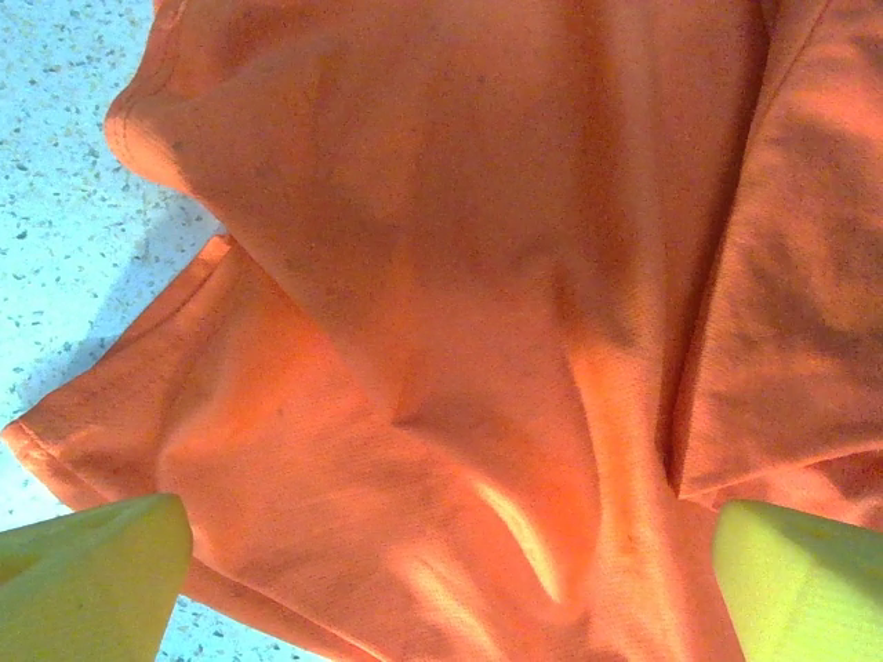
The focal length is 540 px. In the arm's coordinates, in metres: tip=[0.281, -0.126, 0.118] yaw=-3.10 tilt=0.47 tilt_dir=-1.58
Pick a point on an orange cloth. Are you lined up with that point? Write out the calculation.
Orange cloth: pixel (538, 302)
Going straight down, the gripper lands at: (443, 425)
Offset right in the picture ~ 0.035 m
Offset up in the picture ~ 0.044 m
Picture right, in the arm's axes = (cos(yaw), sin(yaw)) = (cos(-3.10), sin(-3.10)) = (-0.999, -0.042)
Picture up, in the arm's axes = (-sin(yaw), cos(yaw)) = (0.042, -0.999)
Move = offset right * picture right + offset up * picture up = 0.035 * (-0.999, -0.042) + 0.044 * (0.042, -0.999) = (-0.033, -0.045) m
New position = tip + move = (0.281, -0.126) + (-0.033, -0.045) = (0.248, -0.171) m
Length of the move = sqrt((-0.033)**2 + (-0.045)**2) = 0.056 m
Lined up (within 0.02 m)? 0.056 >= 0.02, so no
